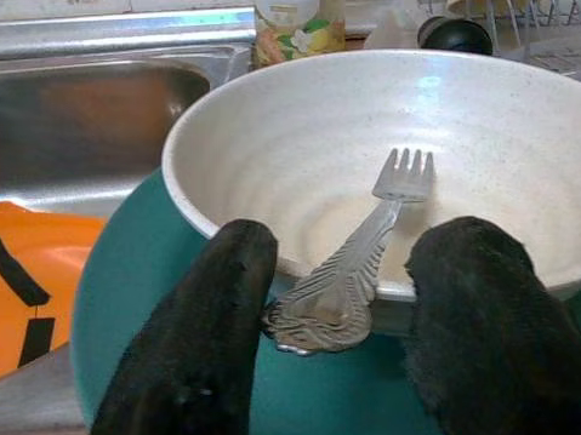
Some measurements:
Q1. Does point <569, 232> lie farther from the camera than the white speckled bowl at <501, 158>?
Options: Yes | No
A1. No

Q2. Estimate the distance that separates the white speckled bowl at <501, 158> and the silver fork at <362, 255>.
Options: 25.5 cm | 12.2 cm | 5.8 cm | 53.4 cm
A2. 12.2 cm

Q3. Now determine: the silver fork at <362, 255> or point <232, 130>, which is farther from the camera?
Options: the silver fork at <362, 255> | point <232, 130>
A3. point <232, 130>

